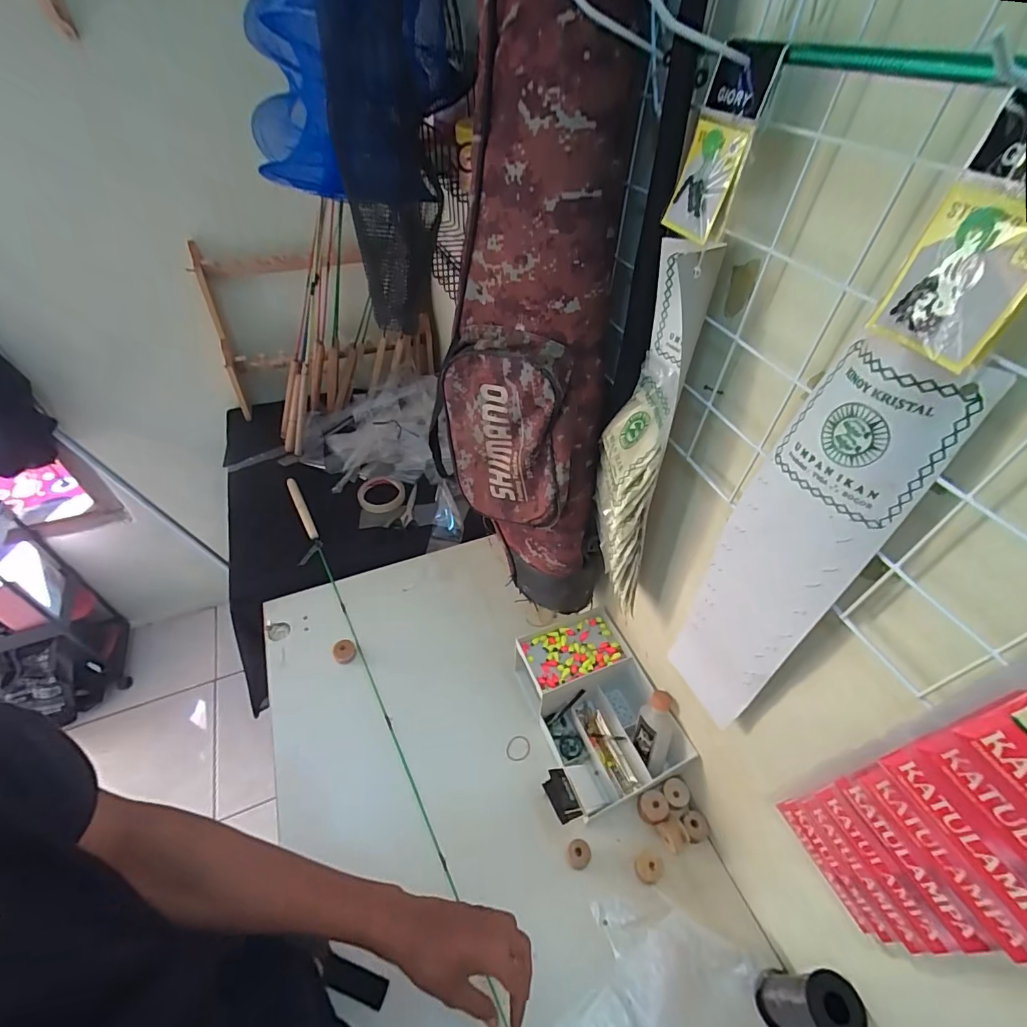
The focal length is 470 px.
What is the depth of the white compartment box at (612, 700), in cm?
65.8
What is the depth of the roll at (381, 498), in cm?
98.9
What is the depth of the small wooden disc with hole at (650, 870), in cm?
56.8
